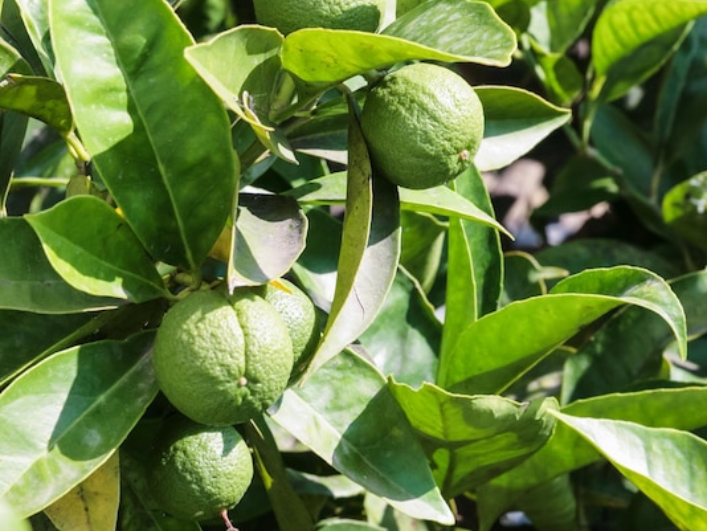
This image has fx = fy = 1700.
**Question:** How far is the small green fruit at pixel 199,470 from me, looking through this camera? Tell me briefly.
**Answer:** About 550 mm from the camera.

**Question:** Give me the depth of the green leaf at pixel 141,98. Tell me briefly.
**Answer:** 533 mm from the camera.

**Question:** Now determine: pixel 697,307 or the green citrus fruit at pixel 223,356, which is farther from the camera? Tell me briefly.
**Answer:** Pixel 697,307 is deeper.

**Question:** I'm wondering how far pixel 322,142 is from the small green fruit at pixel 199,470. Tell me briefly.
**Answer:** Somewhere around 116 mm.

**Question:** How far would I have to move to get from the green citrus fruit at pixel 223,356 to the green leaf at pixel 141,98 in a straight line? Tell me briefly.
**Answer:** Roughly 86 mm.

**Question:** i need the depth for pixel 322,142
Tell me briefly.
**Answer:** About 577 mm.

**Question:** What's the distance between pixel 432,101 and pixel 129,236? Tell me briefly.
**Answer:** They're about 109 mm apart.

